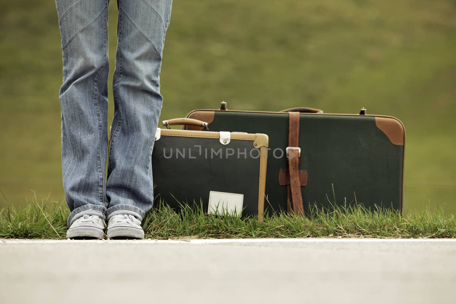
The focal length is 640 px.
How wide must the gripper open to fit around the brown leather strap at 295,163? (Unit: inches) 1.2 in
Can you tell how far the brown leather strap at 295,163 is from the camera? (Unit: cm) 199.8 cm
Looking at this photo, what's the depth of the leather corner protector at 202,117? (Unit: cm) 206.7 cm
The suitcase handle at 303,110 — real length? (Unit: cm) 13.7 cm
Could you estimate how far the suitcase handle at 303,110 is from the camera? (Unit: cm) 209.7 cm
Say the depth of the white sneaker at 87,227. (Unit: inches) 60.2 in
